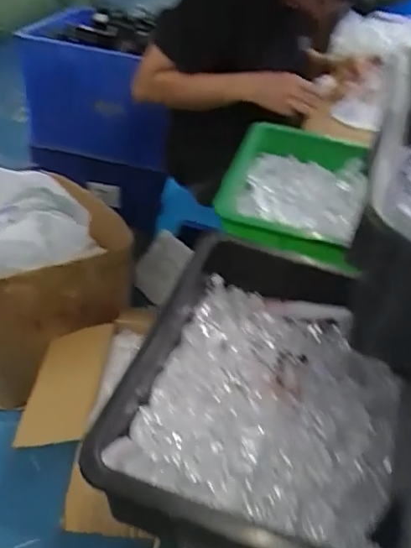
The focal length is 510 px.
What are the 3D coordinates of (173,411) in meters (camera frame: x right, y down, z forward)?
(-0.025, 0.106, 0.389)

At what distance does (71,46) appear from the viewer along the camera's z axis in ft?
4.68

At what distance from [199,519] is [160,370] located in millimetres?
141

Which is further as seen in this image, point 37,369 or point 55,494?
point 37,369

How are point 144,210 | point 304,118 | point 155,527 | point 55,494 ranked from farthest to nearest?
point 144,210, point 55,494, point 304,118, point 155,527

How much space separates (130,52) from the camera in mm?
1298

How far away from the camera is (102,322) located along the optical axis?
116.2cm

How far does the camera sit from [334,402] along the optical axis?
437 mm

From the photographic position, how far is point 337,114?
991 millimetres

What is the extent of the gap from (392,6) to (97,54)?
0.76 meters

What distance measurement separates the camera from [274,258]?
19.14 inches

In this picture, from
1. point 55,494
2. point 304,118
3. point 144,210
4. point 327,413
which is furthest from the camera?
point 144,210

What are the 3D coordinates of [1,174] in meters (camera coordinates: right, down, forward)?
(-0.482, -0.235, 1.183)

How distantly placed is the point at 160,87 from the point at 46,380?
0.74 meters

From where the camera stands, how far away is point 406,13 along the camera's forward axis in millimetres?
1264

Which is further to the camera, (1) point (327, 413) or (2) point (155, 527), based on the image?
(1) point (327, 413)

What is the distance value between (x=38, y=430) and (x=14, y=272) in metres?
0.43

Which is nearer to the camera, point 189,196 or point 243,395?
point 243,395

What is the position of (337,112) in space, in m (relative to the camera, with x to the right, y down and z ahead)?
(0.256, -0.313, 0.986)

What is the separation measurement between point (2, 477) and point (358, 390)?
3.367ft

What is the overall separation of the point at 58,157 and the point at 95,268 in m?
0.69

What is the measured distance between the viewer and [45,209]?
1225 millimetres

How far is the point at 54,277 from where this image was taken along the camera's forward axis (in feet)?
3.73
